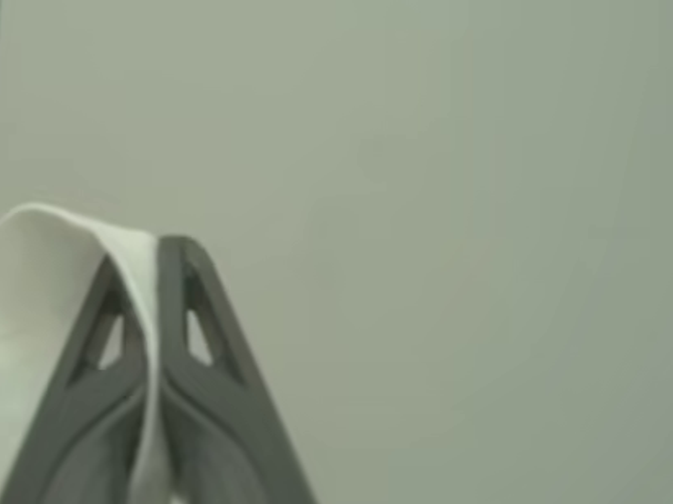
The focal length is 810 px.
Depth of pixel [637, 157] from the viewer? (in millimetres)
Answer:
about 422 mm
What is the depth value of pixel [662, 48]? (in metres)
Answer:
about 0.413 m
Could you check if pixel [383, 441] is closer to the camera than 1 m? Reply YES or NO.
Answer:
YES
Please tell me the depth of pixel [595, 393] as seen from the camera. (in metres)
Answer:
about 0.447 m
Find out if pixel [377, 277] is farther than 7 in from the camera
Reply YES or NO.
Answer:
YES
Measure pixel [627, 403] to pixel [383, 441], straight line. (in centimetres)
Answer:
about 12.0 cm
